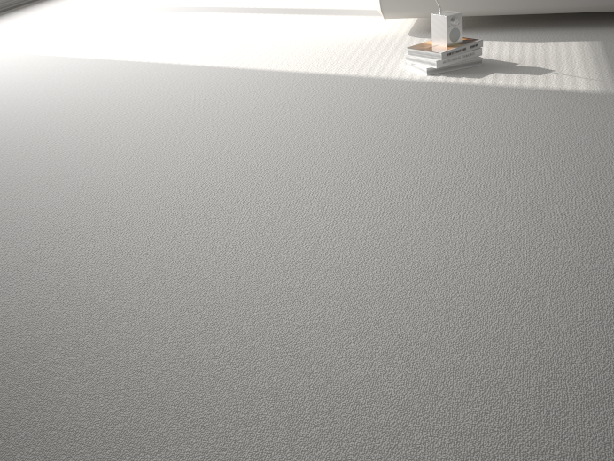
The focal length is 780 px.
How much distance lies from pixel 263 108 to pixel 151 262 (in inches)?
47.1

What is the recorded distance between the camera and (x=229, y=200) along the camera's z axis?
7.15 ft

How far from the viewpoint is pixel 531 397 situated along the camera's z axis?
135 centimetres

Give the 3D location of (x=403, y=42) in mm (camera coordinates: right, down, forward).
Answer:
(467, -901, 3712)

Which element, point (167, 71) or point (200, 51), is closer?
point (167, 71)

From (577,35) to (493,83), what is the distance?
2.83 feet

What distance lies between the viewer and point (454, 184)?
84.7 inches

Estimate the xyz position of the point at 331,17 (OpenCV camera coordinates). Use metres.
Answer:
(0.15, -1.23, 4.44)

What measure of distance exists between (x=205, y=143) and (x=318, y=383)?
1.38 m

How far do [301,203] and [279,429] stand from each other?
0.89 m

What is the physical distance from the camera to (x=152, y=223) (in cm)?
208

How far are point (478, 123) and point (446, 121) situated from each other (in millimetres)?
107

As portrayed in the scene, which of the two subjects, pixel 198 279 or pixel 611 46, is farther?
pixel 611 46

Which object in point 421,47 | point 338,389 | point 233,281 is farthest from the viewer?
point 421,47

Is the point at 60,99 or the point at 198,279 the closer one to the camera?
the point at 198,279

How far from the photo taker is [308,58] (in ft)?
11.8

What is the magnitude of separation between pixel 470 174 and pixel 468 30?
6.10 ft

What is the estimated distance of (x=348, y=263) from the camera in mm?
1805

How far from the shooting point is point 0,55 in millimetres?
4256

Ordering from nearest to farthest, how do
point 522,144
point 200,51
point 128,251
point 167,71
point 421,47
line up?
point 128,251 → point 522,144 → point 421,47 → point 167,71 → point 200,51

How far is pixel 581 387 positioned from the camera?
4.47 feet

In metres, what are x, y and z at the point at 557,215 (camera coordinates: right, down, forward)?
(0.61, -0.04, 1.93)

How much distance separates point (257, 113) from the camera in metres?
2.89
